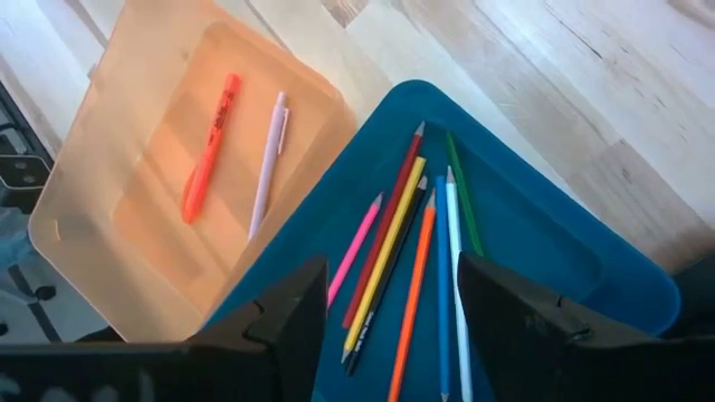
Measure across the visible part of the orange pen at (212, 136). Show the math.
True size ≈ 14.3 cm
Edge pixels: (184, 221), (233, 74)
Size in the image = √((233 - 184)² + (221 - 74)²) = 155 px
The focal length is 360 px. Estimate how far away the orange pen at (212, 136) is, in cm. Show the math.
Depth = focal length · true size / size in the image = 360 · 14.3 / 155 = 33.2 cm
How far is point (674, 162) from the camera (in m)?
0.226
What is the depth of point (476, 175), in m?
0.260
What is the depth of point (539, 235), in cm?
25.0
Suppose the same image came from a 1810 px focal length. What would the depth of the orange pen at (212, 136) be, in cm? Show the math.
Depth = focal length · true size / size in the image = 1810 · 14.3 / 155 = 167.0 cm
